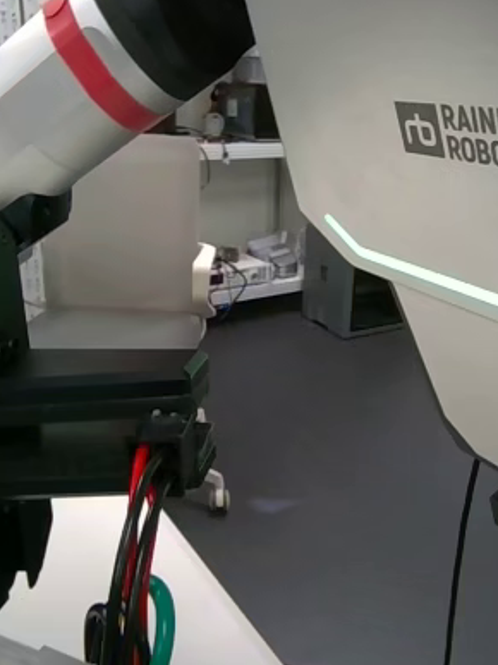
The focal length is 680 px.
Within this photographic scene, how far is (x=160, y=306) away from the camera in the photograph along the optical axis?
2.007 meters

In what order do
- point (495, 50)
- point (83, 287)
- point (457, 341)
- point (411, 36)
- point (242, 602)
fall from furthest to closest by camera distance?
point (83, 287), point (242, 602), point (457, 341), point (411, 36), point (495, 50)

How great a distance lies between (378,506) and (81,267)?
121.9 centimetres

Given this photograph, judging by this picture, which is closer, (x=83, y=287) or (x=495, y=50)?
(x=495, y=50)

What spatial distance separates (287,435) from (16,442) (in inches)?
100.35

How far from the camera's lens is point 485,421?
269 mm

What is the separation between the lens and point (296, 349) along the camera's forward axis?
354.6 cm

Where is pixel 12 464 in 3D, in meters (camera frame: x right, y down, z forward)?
(-0.056, 0.032, 0.164)

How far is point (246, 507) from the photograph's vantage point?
2234 mm

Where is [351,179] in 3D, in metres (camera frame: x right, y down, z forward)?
(0.036, -0.054, 0.237)

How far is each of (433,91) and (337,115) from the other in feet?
0.162

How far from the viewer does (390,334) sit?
375.0cm

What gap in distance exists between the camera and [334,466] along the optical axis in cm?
246.2

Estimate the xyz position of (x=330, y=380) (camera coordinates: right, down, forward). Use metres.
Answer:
(0.386, 0.227, 3.165)

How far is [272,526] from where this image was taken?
2.132 meters

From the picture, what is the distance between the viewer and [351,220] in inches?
9.92

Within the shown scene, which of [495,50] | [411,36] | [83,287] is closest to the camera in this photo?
[495,50]

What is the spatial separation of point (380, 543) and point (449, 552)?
20.7 centimetres

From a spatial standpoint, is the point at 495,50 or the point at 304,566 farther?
the point at 304,566

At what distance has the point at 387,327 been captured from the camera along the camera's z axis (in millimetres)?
3830

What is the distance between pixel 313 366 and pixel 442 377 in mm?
3055

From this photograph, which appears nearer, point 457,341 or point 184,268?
point 457,341

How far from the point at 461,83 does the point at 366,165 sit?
57mm
